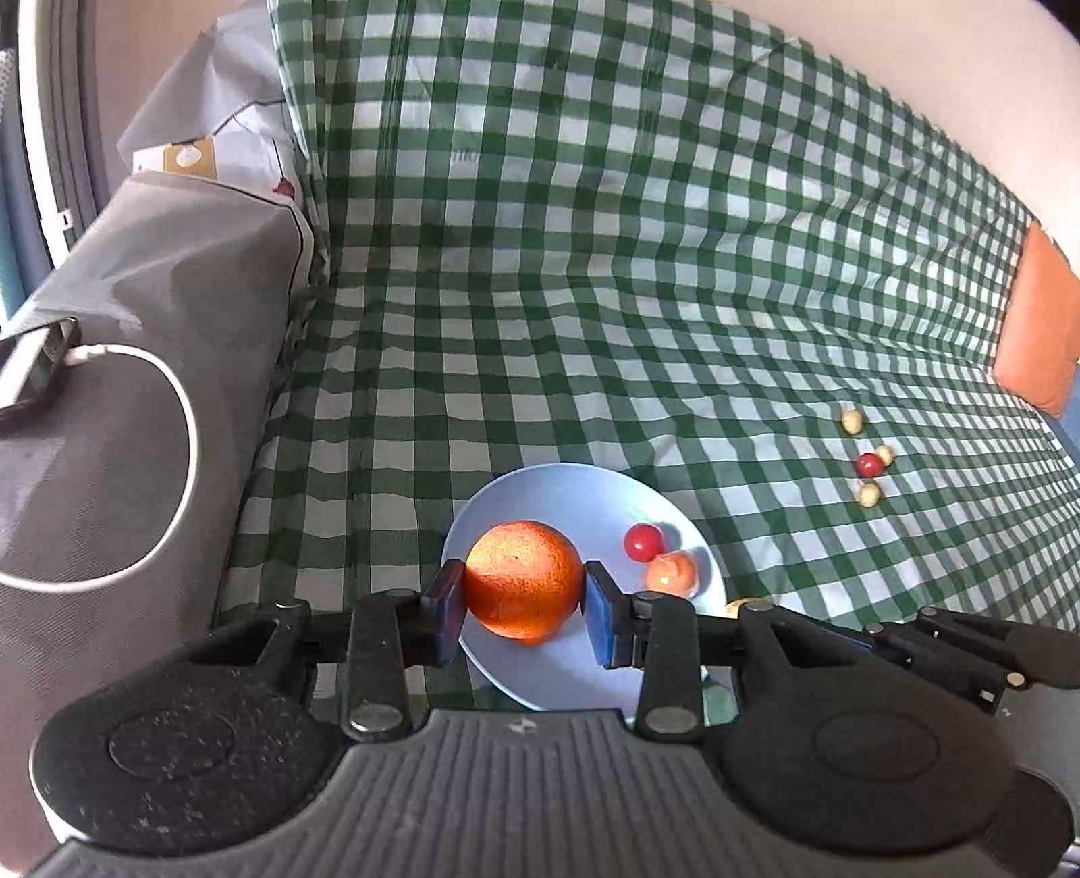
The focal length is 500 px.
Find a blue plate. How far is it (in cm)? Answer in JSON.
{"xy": [574, 493], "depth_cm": 36.7}
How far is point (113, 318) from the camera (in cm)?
20.2
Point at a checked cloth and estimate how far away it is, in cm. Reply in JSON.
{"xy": [607, 270], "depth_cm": 58.6}
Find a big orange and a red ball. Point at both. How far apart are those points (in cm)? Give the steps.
Big orange: at (521, 579), depth ≈ 13.1 cm
Red ball: at (642, 541), depth ≈ 33.7 cm
Difference across the image ≈ 8.6 cm
Depth difference = 33.7 - 13.1 = 20.6 cm
Distance = √(difference across the image² + depth difference²) = √(8.6² + 20.6²) = 22.3 cm
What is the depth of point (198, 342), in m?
0.250
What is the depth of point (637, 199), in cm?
54.5
